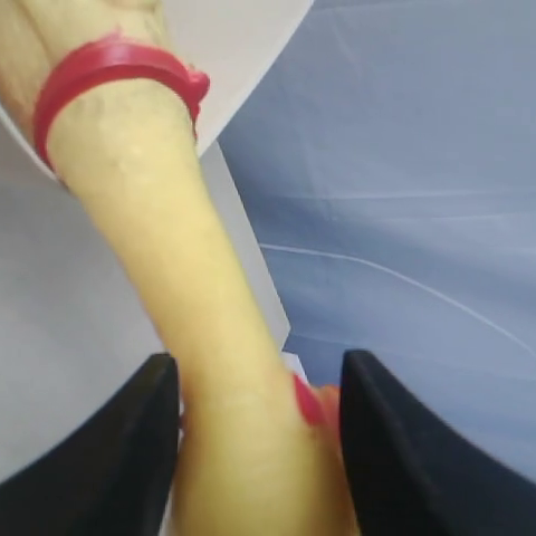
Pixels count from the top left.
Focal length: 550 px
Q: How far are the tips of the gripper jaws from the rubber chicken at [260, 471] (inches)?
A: 0.8 in
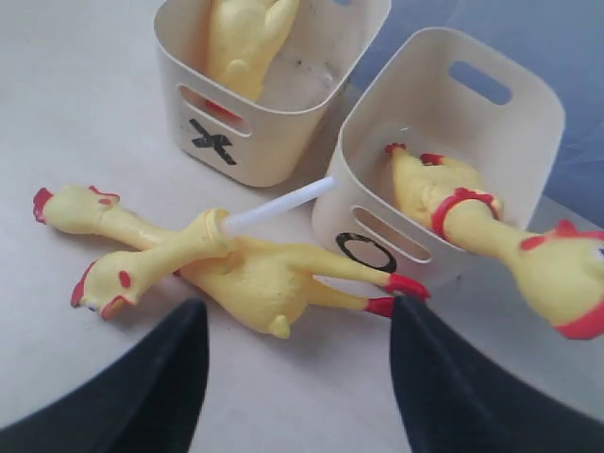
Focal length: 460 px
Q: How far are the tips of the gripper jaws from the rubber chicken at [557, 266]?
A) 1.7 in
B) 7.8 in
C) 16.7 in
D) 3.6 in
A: B
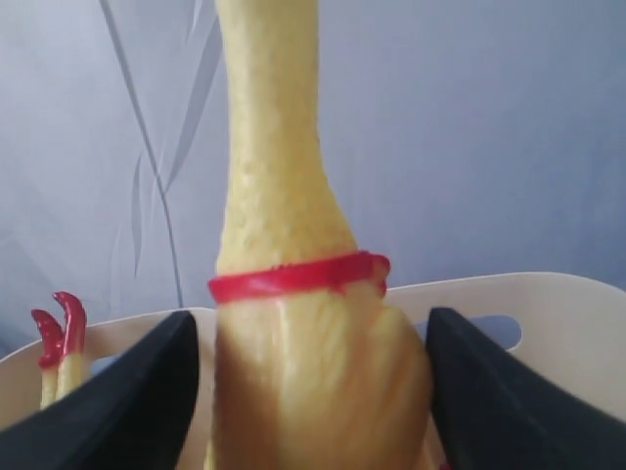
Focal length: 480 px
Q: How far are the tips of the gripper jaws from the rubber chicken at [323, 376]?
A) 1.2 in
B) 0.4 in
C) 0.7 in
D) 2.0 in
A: A
